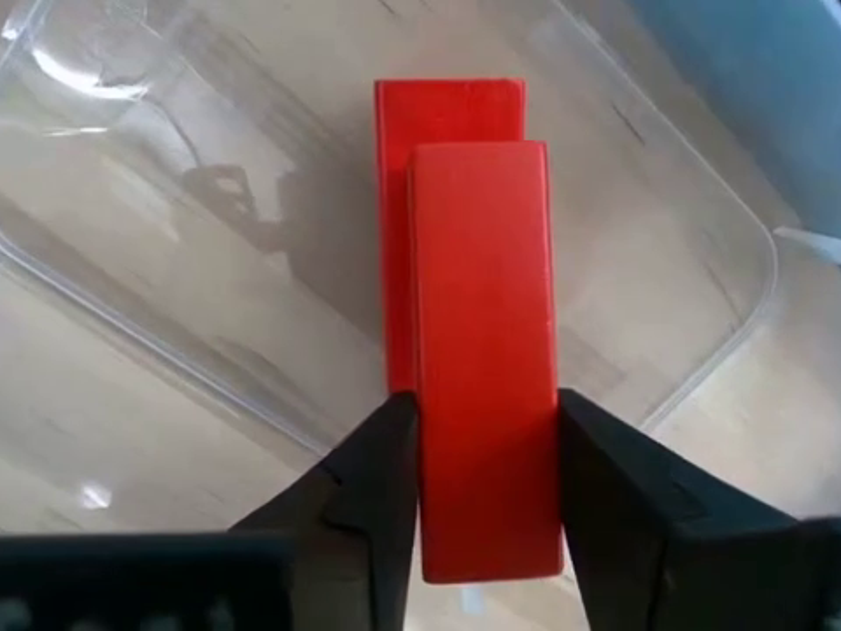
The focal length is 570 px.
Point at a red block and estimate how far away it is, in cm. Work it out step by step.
Pixel: (480, 181)
Endpoints: (478, 144), (492, 579)
Size in the image = √((492 - 478)² + (579 - 144)²) = 435 px
Actual size ≈ 7.3 cm
Distance = focal length × actual size / size in the image = 570 × 7.3 / 435 = 9.6 cm
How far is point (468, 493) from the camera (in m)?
0.094
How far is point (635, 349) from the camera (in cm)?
15.9
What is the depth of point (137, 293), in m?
0.138
